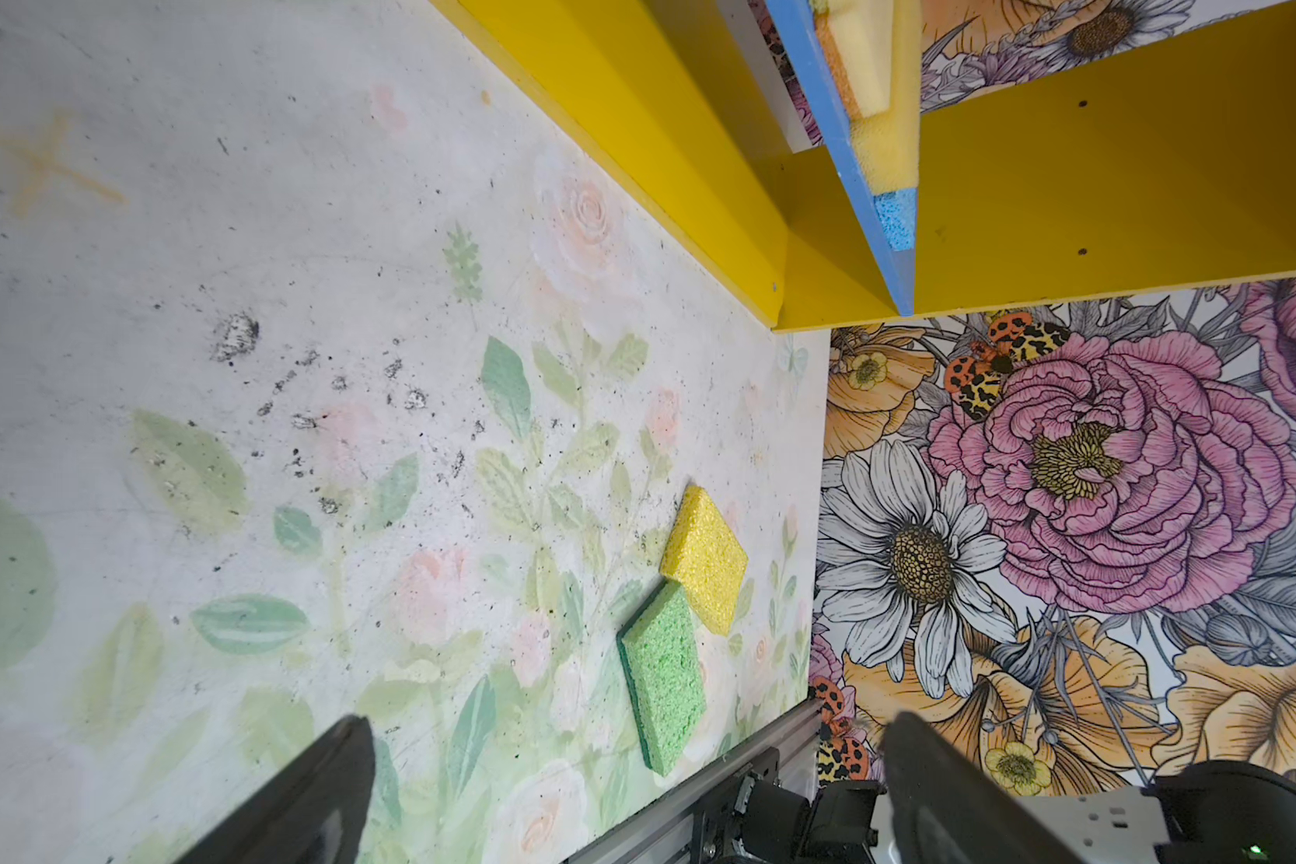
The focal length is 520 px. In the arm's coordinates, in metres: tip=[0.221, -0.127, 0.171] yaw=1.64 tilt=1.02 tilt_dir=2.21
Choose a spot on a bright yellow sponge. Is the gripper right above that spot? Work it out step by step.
Bright yellow sponge: pixel (704, 561)
Where the gripper would land: (259, 603)
Offset right in the image: about 0.317 m
Offset up in the image: about -0.033 m, ignoring height (the point only appears above the landing spot because of the viewpoint)
Image right, in the arm's axes = (cos(yaw), sin(yaw)) = (cos(1.64), sin(1.64)) = (-0.069, 0.998)
Image up, in the arm's axes = (-sin(yaw), cos(yaw)) = (-0.998, -0.069)
Move = offset right * image right + offset up * image up = 0.317 * (-0.069, 0.998) + (-0.033) * (-0.998, -0.069) = (0.011, 0.319) m
Goal = tip + move = (0.221, -0.127) + (0.011, 0.319) = (0.232, 0.192) m
Distance to move = sqrt(0.011^2 + 0.319^2) = 0.319 m
Lined up (within 0.02 m)? 0.319 >= 0.02, so no
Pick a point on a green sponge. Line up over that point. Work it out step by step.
Green sponge: pixel (658, 643)
Where the gripper would land: (259, 603)
Offset right in the image: about 0.243 m
Offset up in the image: about -0.076 m
Image right, in the arm's axes = (cos(yaw), sin(yaw)) = (cos(1.64), sin(1.64)) = (-0.069, 0.998)
Image up, in the arm's axes = (-sin(yaw), cos(yaw)) = (-0.998, -0.069)
Move = offset right * image right + offset up * image up = 0.243 * (-0.069, 0.998) + (-0.076) * (-0.998, -0.069) = (0.059, 0.248) m
Goal = tip + move = (0.221, -0.127) + (0.059, 0.248) = (0.280, 0.121) m
Distance to move = sqrt(0.059^2 + 0.248^2) = 0.255 m
Lined up already (within 0.02 m)? 0.255 >= 0.02, so no
